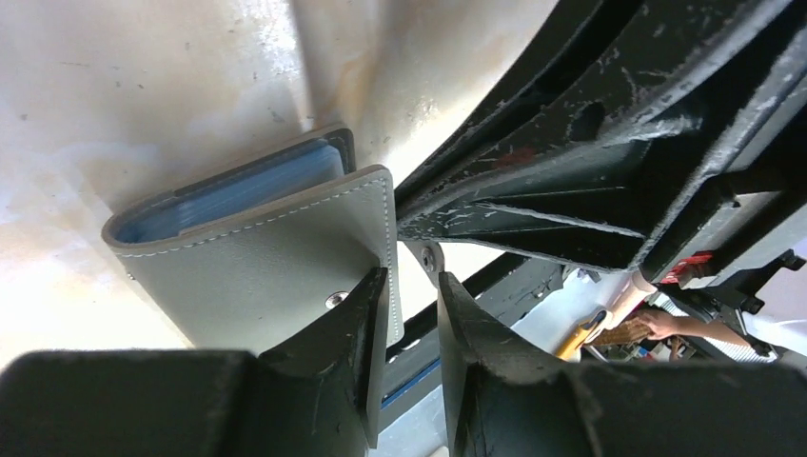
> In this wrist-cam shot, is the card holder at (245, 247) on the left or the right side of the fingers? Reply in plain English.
To bring the tool in line with the card holder at (245, 247), nudge it left.
